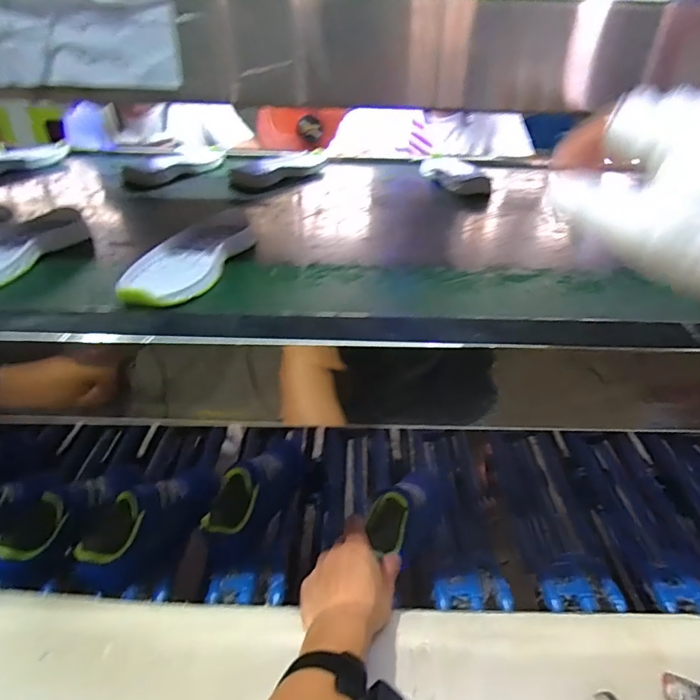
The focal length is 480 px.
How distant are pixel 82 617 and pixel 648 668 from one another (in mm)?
555

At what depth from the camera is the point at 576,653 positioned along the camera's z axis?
468 mm

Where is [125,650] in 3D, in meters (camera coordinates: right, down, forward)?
(-0.220, 0.294, 0.468)

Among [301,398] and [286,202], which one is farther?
[286,202]

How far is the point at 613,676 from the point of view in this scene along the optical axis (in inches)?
17.84

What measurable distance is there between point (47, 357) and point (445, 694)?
0.657 meters

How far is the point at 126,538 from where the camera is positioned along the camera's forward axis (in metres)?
0.586

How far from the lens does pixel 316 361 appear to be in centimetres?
62.5

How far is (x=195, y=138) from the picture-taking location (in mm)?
1352

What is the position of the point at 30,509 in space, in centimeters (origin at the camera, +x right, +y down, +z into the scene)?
(-42.1, 21.1, 62.8)

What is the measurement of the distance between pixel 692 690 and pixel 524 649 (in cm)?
14.5

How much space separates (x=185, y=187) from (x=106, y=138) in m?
0.645

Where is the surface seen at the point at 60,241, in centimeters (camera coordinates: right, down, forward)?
(-31.9, -12.0, 52.6)

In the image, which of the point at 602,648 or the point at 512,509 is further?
the point at 512,509

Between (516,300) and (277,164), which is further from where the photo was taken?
(277,164)

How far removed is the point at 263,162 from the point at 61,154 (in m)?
0.366

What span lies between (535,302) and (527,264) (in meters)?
0.070

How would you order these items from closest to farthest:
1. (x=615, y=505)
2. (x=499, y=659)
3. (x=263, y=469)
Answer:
(x=499, y=659), (x=263, y=469), (x=615, y=505)

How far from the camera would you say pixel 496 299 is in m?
0.479

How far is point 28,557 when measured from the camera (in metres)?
0.555

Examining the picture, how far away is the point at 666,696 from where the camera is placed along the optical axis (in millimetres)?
437

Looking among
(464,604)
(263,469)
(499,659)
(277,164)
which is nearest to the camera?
(499,659)

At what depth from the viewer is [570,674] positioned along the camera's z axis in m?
0.453
